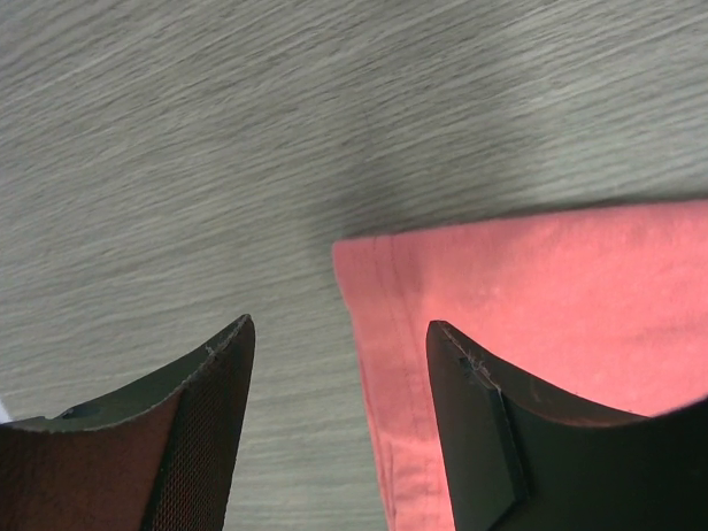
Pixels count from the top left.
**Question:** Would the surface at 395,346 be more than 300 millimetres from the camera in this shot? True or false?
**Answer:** false

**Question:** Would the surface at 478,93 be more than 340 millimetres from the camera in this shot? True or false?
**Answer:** false

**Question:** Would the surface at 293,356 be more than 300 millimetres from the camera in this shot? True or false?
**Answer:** false

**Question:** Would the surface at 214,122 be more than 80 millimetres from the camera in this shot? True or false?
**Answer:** true

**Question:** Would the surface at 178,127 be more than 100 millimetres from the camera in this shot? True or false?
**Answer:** true

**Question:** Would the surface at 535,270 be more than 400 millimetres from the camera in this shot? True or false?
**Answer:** false

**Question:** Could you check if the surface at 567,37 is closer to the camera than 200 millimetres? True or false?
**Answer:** true

